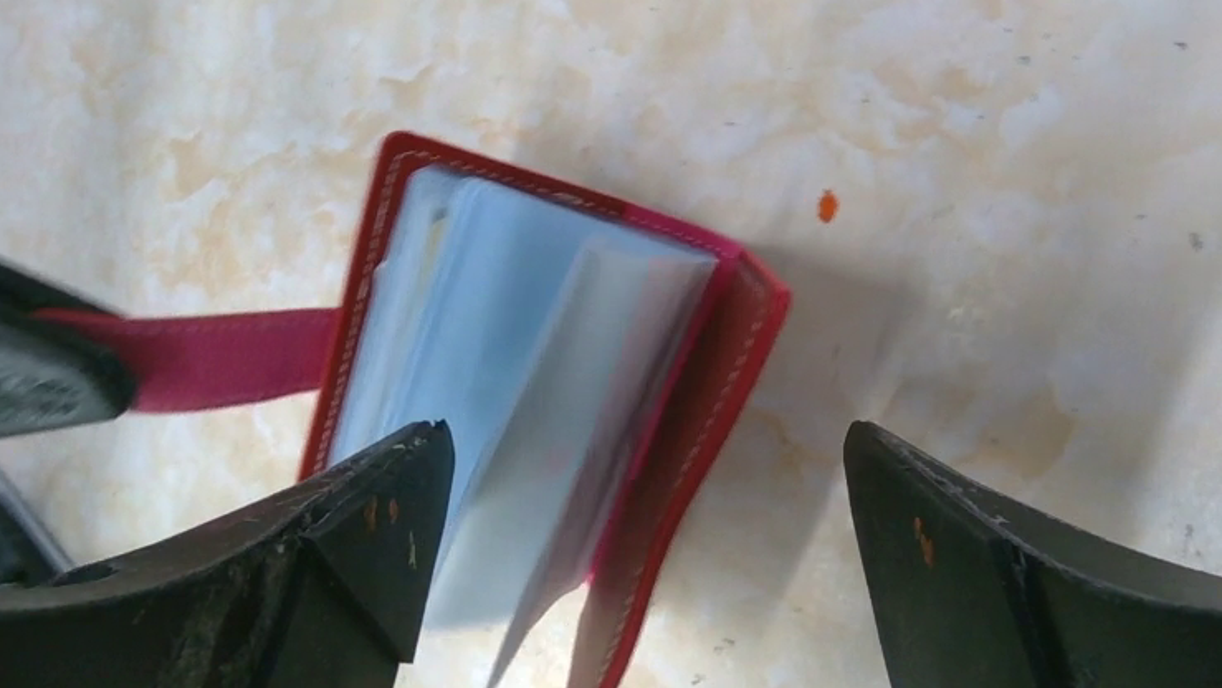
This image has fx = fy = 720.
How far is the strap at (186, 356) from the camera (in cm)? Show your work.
Physical span ≈ 1.8 cm
Opposite edges: (186, 318), (186, 410)
Span in pixels = 410 − 318 = 92 px
Distance from the camera = focal length × physical span / span in pixels = 720 × 1.8 / 92 = 14.1 cm
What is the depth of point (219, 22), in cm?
30.4
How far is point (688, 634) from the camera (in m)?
0.190
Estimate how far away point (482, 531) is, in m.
0.154
